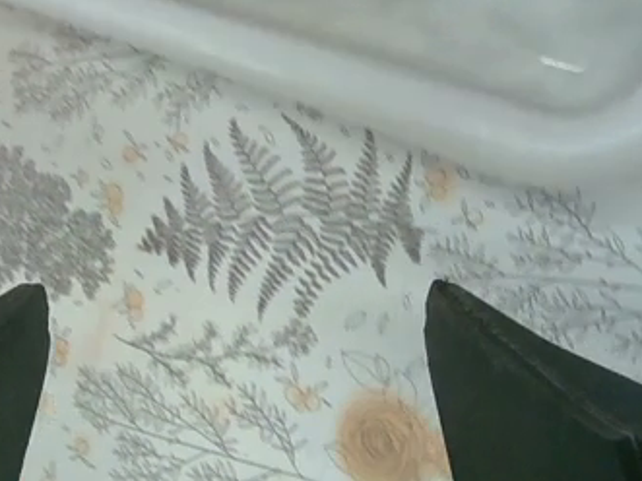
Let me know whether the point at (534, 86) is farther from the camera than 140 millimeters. Yes.
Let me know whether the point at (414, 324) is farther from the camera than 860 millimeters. No.
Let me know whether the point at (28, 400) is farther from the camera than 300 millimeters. No.
